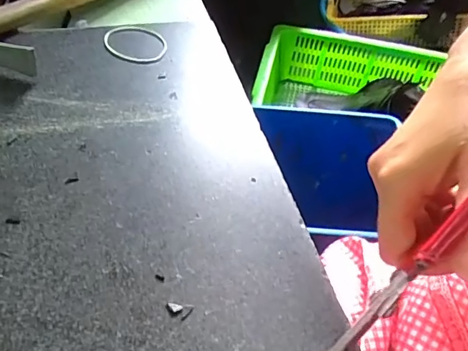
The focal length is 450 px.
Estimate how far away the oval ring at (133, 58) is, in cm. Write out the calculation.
Endpoints: (103, 38), (167, 50)
True size ≈ 5.5 cm
Size in the image = √((167 − 103)² + (50 − 38)²) = 65 px
Distance = focal length × true size / size in the image = 450 × 5.5 / 65 = 38.1 cm
